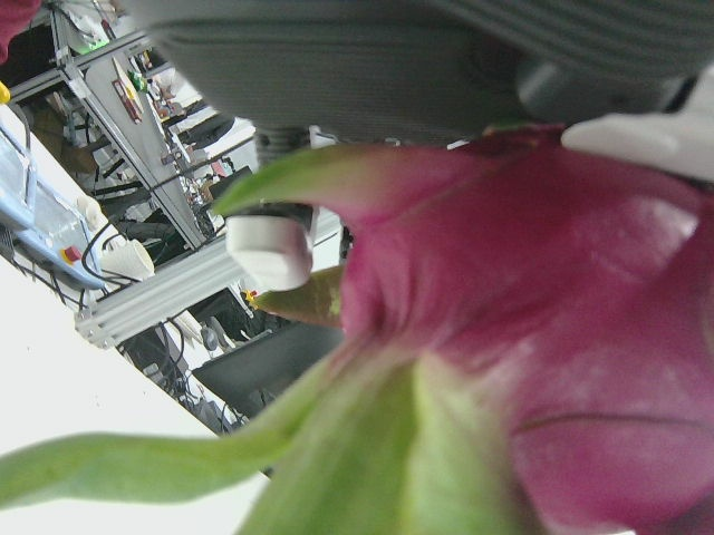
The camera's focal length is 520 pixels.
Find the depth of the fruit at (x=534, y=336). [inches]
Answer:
From where the picture was taken, the fruit at (x=534, y=336) is about 3.3 in away.
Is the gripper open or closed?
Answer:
It can't be told for sure, because the pink fruit and the dark grey part fill most of the close-up view.
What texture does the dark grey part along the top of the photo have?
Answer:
Fine parallel ridges
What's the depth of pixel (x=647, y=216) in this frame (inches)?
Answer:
From the lens, pixel (x=647, y=216) is about 3.3 in away.
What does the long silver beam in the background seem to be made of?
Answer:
It seems to be made of metal, probably aluminium.
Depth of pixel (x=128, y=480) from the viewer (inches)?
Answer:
From the look of it, pixel (x=128, y=480) is 4.6 in from the camera.
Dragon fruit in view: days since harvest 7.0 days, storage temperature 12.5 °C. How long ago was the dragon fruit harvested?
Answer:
7.0 days
